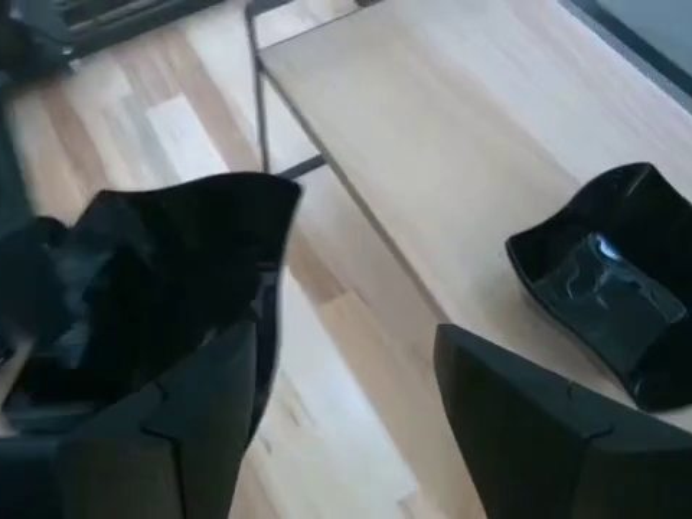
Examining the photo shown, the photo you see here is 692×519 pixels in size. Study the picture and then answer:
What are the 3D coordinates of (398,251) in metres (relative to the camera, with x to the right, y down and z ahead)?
(0.026, -0.004, 0.244)

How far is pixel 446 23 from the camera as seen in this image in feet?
1.033

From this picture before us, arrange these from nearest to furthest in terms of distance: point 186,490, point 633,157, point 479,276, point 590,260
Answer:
point 186,490
point 590,260
point 479,276
point 633,157

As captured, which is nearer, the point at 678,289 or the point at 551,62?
the point at 678,289

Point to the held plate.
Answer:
(186, 274)

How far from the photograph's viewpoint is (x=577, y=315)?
0.203 meters

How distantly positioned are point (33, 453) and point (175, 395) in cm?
3.5

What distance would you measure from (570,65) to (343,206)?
0.650 feet

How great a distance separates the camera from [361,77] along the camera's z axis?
292 millimetres

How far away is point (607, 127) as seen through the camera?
0.285 m

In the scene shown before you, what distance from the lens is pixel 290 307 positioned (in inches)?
14.91

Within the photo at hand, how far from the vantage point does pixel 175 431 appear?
0.058 m

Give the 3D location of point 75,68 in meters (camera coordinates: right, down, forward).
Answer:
(-0.286, -0.202, 0.468)

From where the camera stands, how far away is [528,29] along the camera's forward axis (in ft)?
1.032

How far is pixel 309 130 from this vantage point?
0.276 meters

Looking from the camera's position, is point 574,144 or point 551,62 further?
point 551,62

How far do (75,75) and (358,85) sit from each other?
35.1 centimetres

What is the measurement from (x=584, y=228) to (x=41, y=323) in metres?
0.223
